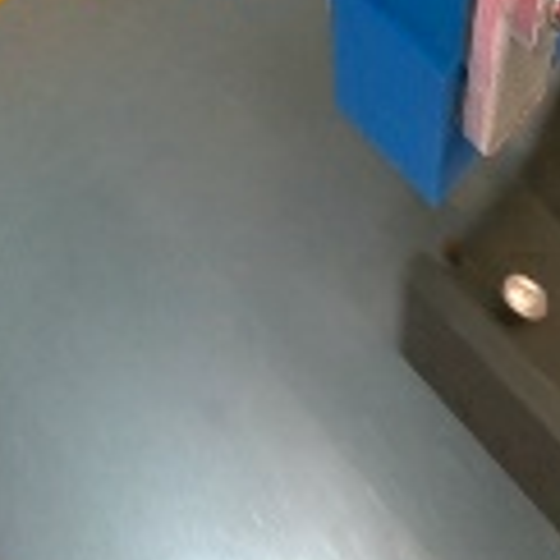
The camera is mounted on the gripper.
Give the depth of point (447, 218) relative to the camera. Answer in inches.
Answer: about 9.2 inches
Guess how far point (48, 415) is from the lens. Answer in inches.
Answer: about 9.1 inches
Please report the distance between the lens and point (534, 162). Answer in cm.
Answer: about 22.1 centimeters
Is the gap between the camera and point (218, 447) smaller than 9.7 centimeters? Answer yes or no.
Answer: no
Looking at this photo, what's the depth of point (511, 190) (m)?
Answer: about 0.226 meters
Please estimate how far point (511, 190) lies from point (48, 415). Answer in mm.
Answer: about 153 millimeters
